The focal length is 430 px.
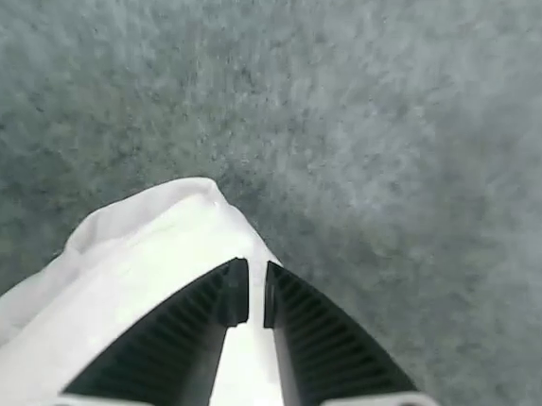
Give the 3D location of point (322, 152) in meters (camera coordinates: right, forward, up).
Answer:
(0.022, 0.181, 0.022)

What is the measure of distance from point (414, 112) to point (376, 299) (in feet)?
0.28

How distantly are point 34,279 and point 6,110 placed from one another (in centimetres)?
6.5

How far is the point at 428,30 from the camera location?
0.607 feet

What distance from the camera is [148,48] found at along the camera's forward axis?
0.555 feet

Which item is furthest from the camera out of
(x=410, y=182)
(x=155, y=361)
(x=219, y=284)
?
(x=410, y=182)

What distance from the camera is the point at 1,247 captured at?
166 millimetres

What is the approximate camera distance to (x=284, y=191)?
0.591 ft

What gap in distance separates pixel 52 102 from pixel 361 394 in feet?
0.50

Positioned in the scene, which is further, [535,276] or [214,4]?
[535,276]

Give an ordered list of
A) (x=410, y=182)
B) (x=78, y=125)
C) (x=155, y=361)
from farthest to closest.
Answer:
(x=410, y=182) → (x=78, y=125) → (x=155, y=361)

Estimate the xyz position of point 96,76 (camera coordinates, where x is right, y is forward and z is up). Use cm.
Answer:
(-6.8, 16.7, 4.9)

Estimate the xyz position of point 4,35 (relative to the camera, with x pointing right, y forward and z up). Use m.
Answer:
(-0.100, 0.161, 0.063)

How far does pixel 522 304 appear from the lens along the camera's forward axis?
200 mm

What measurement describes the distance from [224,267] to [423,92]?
0.12m

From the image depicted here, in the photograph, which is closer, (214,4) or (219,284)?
(219,284)

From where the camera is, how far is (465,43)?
18.8 cm

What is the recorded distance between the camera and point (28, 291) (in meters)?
0.16

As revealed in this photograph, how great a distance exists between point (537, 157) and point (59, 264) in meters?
0.21

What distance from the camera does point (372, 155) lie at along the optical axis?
18.5cm

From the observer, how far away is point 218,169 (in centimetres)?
17.6

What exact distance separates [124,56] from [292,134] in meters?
0.07

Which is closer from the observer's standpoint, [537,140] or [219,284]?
[219,284]
